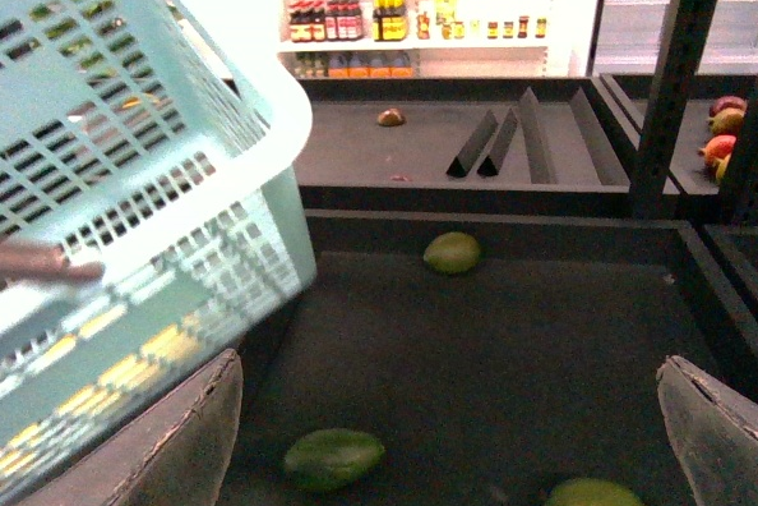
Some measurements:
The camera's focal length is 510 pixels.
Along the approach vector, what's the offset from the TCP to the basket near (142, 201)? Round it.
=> 0.34 metres in the pointing direction.
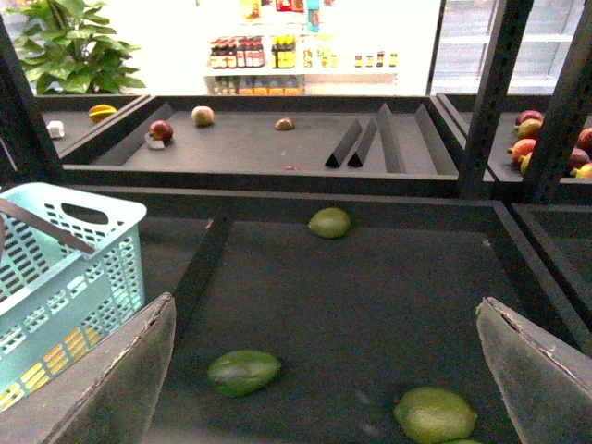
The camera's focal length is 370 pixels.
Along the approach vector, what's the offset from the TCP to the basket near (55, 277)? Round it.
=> 0.23 metres in the pointing direction.
